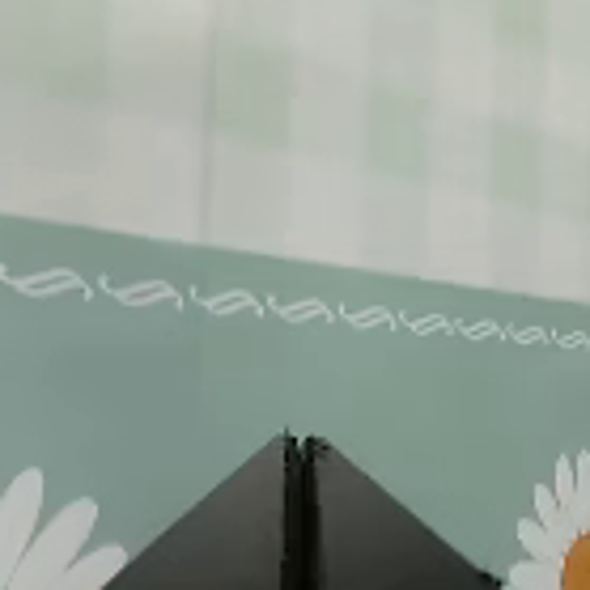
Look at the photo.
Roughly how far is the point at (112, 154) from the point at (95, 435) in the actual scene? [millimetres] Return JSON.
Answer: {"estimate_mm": 91}
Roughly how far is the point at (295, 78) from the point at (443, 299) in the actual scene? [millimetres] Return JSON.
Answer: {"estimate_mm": 115}
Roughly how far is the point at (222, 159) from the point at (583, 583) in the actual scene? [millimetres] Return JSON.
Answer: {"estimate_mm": 285}
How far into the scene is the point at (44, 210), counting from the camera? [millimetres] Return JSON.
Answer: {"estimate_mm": 320}
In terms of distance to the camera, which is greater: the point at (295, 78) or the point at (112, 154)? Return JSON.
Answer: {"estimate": "point at (295, 78)"}
